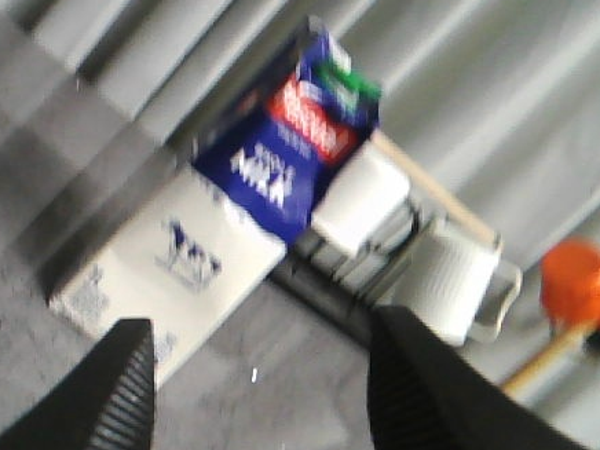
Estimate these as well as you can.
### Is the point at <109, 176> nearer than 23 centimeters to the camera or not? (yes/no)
no

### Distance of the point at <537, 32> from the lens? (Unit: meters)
approx. 0.800 meters

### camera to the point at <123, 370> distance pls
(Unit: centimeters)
approx. 9.7 centimeters

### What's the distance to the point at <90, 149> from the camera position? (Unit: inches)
approx. 22.4 inches

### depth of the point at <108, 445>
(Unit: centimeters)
approx. 8.7 centimeters

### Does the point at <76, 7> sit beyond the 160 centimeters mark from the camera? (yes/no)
no

